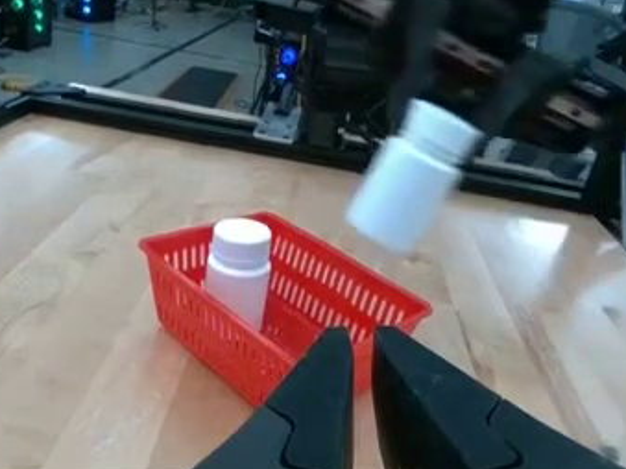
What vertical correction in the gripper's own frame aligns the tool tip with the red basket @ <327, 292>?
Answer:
118 mm down
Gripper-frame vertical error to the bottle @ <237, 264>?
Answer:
80 mm down
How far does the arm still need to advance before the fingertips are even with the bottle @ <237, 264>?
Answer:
235 mm
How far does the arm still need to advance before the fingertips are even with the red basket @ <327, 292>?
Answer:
279 mm
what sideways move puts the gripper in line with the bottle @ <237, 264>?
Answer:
50 mm left
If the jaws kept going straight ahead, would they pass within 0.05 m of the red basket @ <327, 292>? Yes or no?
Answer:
No
